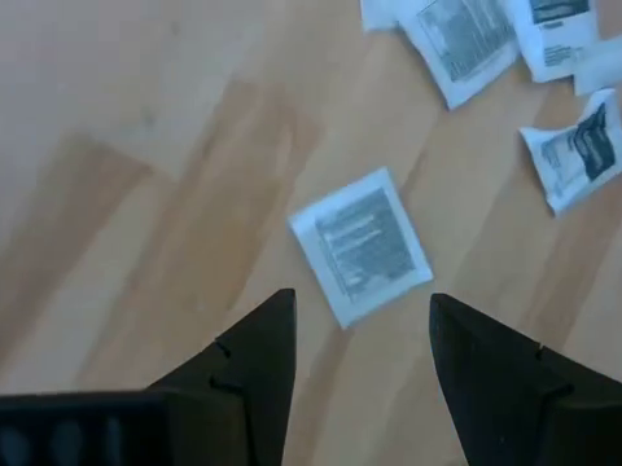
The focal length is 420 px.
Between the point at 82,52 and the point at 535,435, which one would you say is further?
the point at 82,52

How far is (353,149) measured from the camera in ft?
0.60

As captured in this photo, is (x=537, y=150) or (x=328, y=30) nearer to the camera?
(x=328, y=30)

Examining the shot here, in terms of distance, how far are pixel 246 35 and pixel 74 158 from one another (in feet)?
0.27

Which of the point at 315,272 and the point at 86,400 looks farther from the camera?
the point at 315,272

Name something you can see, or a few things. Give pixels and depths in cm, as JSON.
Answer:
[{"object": "square white packet", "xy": [360, 244], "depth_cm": 18.7}]

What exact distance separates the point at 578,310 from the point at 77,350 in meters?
0.24

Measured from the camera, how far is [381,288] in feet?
0.63

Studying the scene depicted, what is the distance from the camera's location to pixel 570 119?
0.20 metres

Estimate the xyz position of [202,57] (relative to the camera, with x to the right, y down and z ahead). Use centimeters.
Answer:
(-4.2, -6.9, 16.7)

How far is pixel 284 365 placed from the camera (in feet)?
0.28

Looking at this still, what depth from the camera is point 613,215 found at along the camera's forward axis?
0.22 metres

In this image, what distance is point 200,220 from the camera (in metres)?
0.17

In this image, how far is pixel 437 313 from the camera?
0.10 meters

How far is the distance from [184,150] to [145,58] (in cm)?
3.7

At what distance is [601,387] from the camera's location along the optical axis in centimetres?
5.9

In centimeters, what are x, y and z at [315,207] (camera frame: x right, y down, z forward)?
(0.2, -1.1, 18.2)

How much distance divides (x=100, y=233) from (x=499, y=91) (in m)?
0.19
